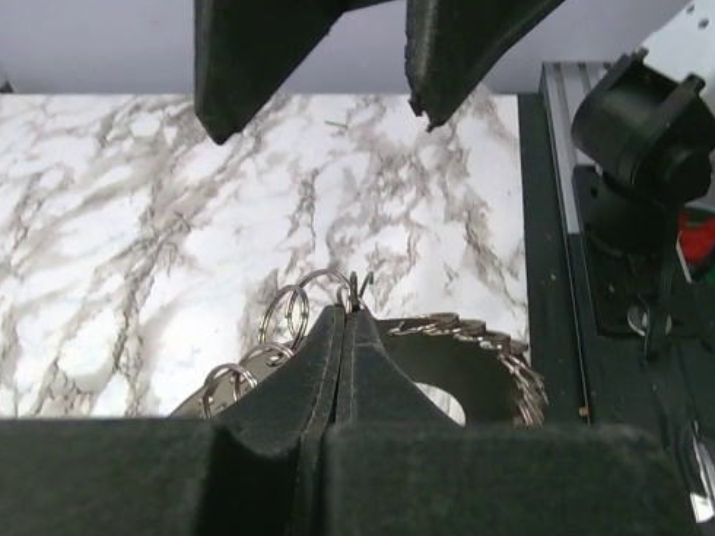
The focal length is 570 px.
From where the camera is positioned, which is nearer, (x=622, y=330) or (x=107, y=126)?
(x=622, y=330)

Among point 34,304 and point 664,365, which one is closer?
point 664,365

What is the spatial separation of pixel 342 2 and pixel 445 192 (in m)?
0.356

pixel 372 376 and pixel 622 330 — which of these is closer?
pixel 372 376

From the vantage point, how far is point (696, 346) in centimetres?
39.0

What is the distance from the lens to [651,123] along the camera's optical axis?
35.2 cm

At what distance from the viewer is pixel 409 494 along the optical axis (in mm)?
31

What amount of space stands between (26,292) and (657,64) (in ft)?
1.722

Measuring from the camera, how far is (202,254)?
51.1cm

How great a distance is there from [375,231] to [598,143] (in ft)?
0.663

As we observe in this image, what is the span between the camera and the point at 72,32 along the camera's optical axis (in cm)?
74.9

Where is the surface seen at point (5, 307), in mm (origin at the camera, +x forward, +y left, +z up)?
(489, 298, -33)

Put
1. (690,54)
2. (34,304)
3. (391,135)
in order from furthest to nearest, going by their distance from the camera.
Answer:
(391,135) → (34,304) → (690,54)

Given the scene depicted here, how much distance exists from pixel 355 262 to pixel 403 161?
148mm

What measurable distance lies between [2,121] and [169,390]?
1.697ft

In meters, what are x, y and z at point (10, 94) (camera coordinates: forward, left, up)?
(0.828, 0.503, 0.252)

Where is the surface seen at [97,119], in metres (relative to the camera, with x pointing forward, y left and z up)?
(0.705, 0.321, 0.184)

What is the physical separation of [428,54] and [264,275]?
1.277 feet

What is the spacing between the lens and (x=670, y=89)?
355mm

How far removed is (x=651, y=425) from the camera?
0.358 metres

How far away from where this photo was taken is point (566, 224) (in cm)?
49.3

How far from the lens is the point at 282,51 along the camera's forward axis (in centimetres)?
17.4

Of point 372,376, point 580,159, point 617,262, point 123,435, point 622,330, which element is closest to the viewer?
point 123,435
